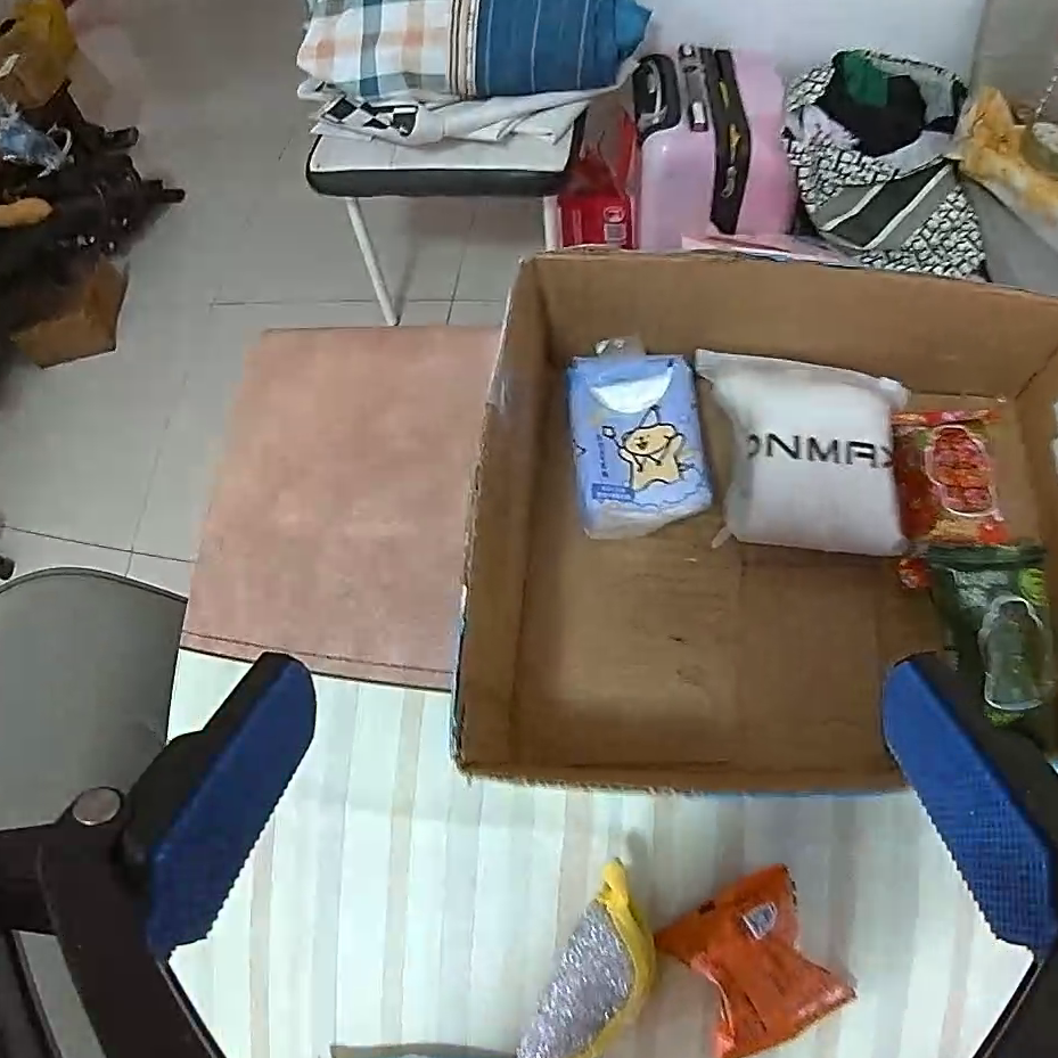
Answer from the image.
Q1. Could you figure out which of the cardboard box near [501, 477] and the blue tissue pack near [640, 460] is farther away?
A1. the blue tissue pack

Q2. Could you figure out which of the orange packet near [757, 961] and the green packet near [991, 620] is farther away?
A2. the green packet

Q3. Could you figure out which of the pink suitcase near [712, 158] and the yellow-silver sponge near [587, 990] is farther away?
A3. the pink suitcase

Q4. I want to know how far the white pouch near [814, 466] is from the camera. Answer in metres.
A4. ~0.356 metres

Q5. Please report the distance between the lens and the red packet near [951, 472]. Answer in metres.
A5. ~0.366 metres

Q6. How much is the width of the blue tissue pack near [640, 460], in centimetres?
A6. ~7.3 centimetres

